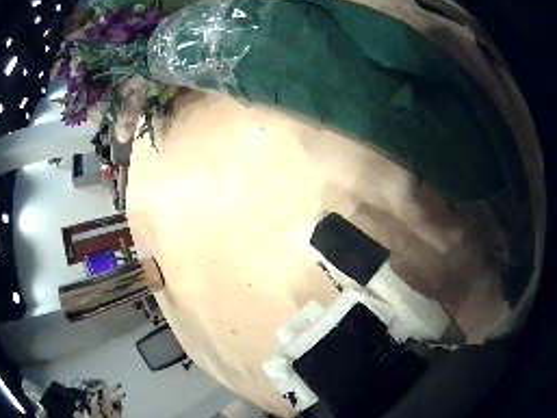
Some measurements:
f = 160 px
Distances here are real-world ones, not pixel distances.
Operator: Measure how far the spot at column 319, row 273 and the spot at column 265, row 128 are from each other.
Robot: ~0.105 metres
Operator: Calculate the distance from the spot at column 295, row 239 to the spot at column 248, row 312.
Robot: ~0.113 metres
Operator: Depth estimate for the spot at column 248, row 312, please.
Robot: ~0.159 metres
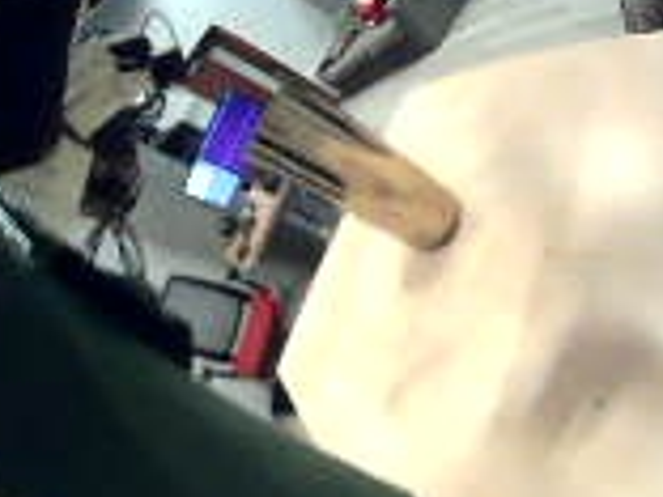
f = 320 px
Operator: Measure how far the spot at column 180, row 235 and the vase at column 359, row 172 are from each other.
Robot: ~2.309 metres
Operator: Calculate the distance from the spot at column 367, row 112 to the spot at column 376, row 346.
Robot: ~2.891 metres
Operator: Depth estimate for the vase at column 359, row 172, please.
Robot: ~0.358 metres
